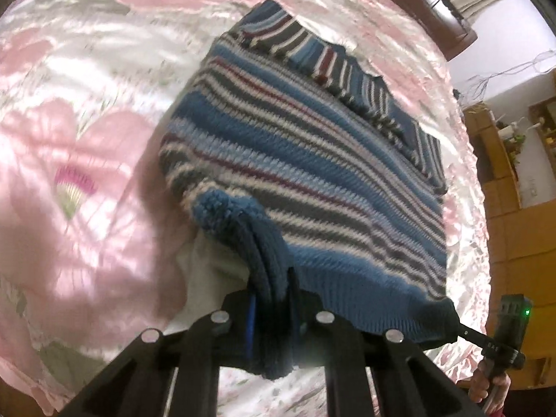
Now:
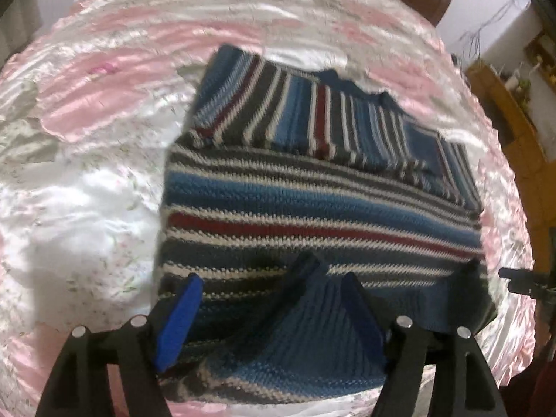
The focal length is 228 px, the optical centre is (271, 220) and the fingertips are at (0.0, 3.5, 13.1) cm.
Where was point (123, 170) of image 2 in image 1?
[183, 33]
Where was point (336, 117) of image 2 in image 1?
[337, 68]
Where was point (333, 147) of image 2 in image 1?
[330, 80]
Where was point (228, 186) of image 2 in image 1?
[253, 66]
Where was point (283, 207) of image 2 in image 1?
[288, 92]
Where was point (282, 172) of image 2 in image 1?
[292, 77]
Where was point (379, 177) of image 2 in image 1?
[360, 118]
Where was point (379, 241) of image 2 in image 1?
[351, 148]
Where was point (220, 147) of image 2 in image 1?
[253, 48]
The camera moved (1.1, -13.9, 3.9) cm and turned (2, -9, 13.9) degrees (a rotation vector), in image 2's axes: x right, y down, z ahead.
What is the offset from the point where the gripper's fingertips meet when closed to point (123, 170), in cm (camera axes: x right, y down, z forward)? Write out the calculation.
Match in image 1: (183, 33)
Lens distortion: too large to triangulate
Depth by eye ≈ 17.1 cm
Right of the camera ≈ -13.4 cm
Down from the camera ≈ -4.5 cm
Offset = (right, down, depth) - fingertips = (-13.4, -4.5, 17.1) - (0.0, 3.5, 13.1) = (-13.4, -8.0, 4.0) cm
Between the fingers? no
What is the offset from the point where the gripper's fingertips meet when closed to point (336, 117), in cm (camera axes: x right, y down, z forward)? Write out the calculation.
Match in image 1: (337, 68)
Lens distortion: too large to triangulate
Depth by eye ≈ 27.9 cm
Right of the camera ≈ 8.8 cm
Down from the camera ≈ -14.1 cm
Offset = (right, down, depth) - fingertips = (8.8, -14.1, 27.9) - (0.0, 3.5, 13.1) = (8.8, -17.6, 14.8) cm
Between the fingers? no
